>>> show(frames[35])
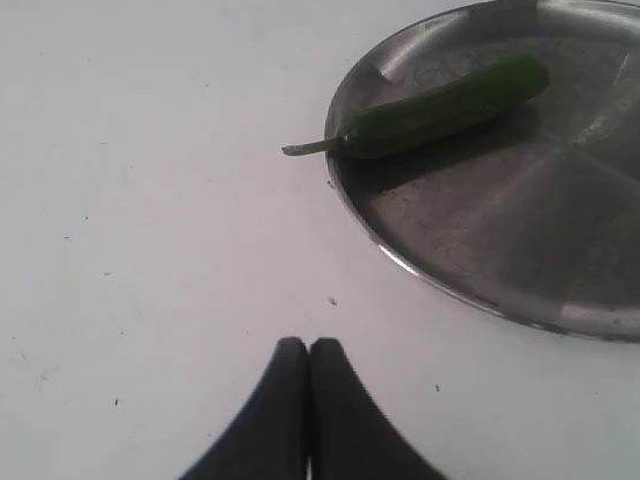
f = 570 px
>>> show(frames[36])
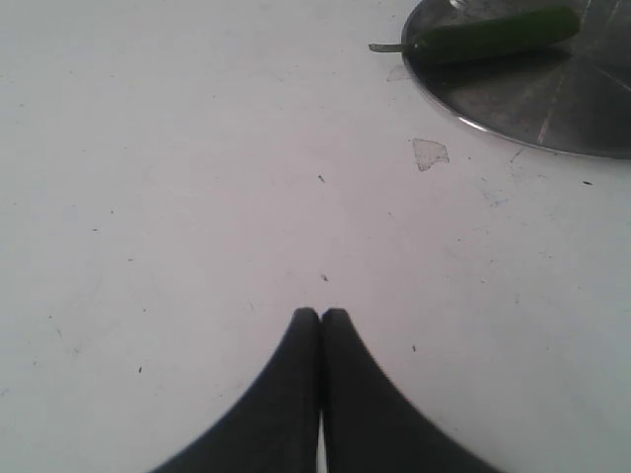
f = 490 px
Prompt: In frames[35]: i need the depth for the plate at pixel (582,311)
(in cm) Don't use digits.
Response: Twenty-four centimetres

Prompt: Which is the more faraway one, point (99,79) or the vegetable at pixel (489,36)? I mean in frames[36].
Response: Point (99,79)

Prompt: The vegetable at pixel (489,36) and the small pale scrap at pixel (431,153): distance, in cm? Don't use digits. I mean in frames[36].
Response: Eleven centimetres

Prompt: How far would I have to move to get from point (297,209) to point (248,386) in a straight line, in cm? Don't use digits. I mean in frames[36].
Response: Eleven centimetres

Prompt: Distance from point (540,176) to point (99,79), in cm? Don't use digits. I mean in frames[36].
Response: Thirty-four centimetres

